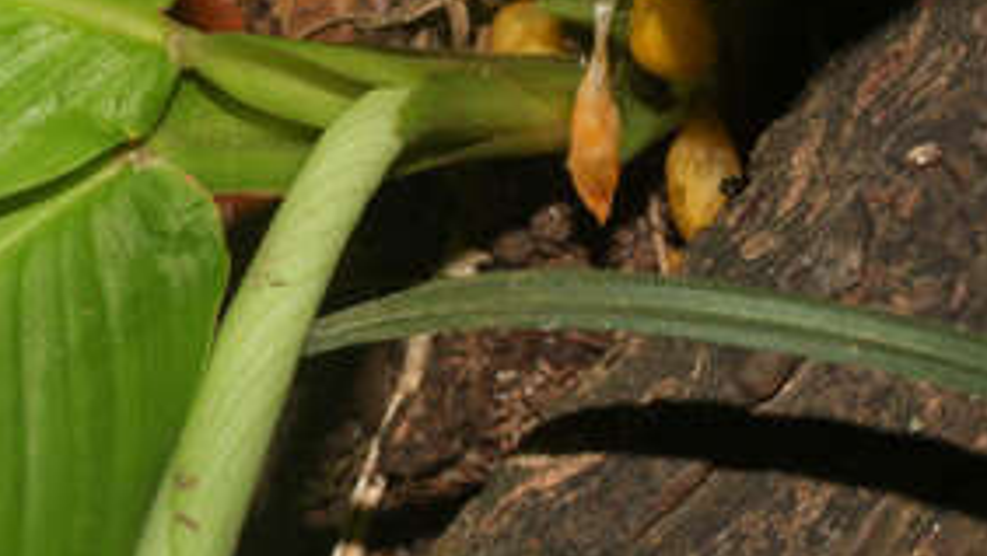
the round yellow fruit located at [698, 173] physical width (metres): 0.009
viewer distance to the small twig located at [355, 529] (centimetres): 30.9
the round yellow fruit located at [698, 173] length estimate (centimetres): 1.6
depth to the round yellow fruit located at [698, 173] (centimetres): 28.8
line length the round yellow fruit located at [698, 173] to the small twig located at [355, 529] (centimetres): 6.6
